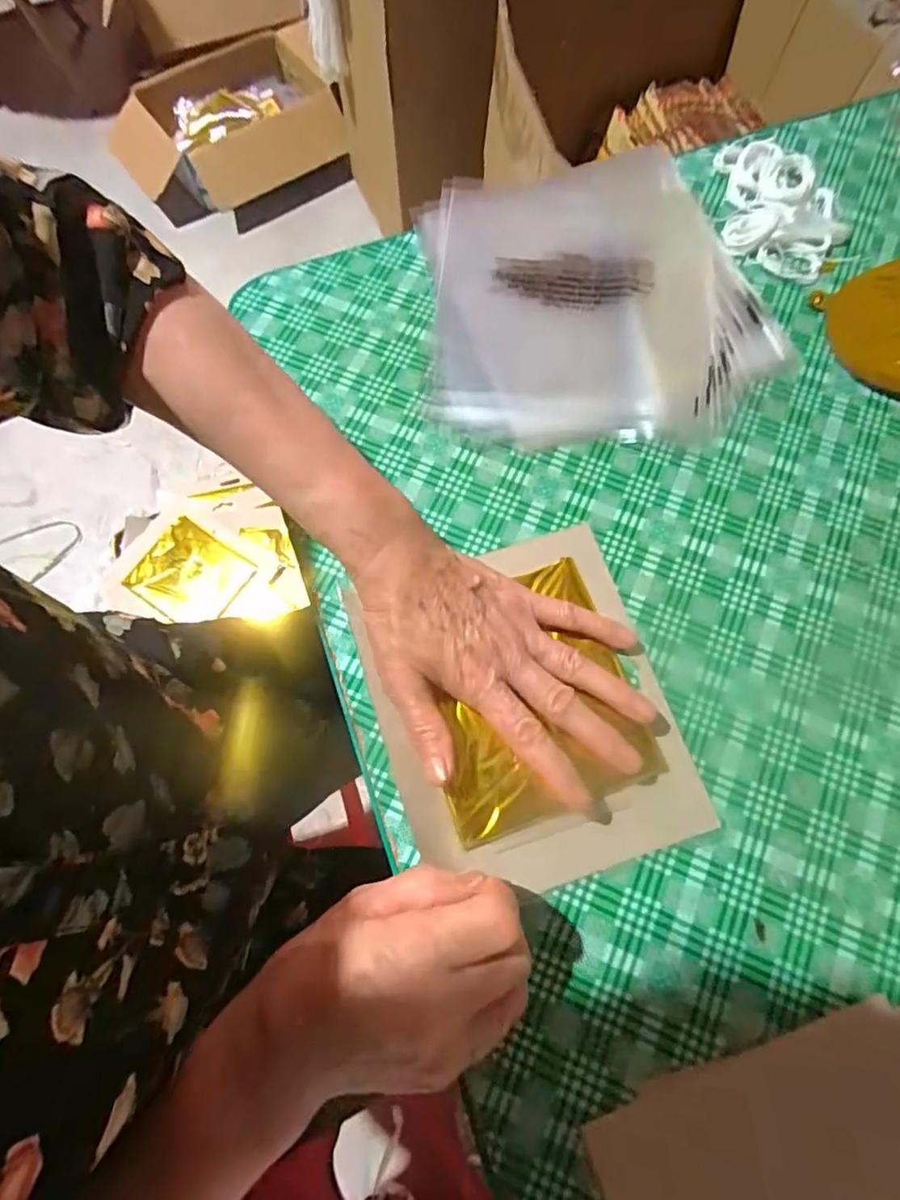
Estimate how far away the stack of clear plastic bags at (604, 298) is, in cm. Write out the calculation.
Opposite edges: (432, 349), (792, 349)
Physical span ~ 26.4 cm
Span in pixels = 792 - 432 = 360 px
Focal length ~ 580 px
Depth = focal length * physical span / span in pixels = 580 * 26.4 / 360 = 42.5 cm
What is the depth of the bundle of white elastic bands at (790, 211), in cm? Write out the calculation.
Opposite edges: (772, 138), (772, 275)
Physical span ~ 10.5 cm
Span in pixels = 275 - 138 = 137 px
Depth = focal length * physical span / span in pixels = 580 * 10.5 / 137 = 44.5 cm
